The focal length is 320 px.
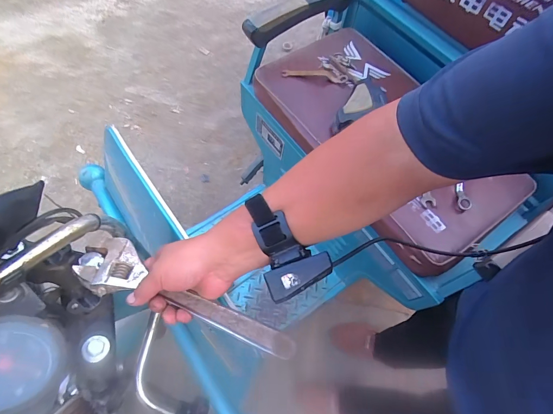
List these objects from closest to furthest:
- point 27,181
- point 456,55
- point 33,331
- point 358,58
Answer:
point 33,331, point 456,55, point 358,58, point 27,181

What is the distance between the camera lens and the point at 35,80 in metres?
1.492

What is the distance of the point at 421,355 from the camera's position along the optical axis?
0.975 m

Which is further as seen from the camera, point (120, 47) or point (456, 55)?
point (120, 47)

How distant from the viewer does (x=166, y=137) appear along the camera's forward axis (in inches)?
55.76

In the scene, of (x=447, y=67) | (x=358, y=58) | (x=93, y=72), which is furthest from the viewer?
(x=93, y=72)

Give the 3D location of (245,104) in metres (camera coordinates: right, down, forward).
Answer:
(-0.087, -0.287, 0.887)

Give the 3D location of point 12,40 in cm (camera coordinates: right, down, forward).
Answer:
(-133.6, -84.4, 155.6)

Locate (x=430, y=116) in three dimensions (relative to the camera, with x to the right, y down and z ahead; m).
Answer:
(0.118, -0.070, 0.247)

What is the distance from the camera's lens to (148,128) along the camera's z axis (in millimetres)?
1427

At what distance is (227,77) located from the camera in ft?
5.166

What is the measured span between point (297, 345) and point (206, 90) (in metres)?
1.209

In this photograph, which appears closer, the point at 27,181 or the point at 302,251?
the point at 302,251

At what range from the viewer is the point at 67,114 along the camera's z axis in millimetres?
1434

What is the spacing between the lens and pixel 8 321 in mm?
285

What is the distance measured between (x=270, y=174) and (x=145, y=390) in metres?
0.667

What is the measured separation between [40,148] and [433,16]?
153.0cm

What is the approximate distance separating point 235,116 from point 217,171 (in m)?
0.295

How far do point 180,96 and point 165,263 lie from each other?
4.465ft

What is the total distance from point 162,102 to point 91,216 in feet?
4.084

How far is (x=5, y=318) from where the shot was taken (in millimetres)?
285

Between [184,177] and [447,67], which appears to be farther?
[184,177]

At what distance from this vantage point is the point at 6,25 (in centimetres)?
160.6
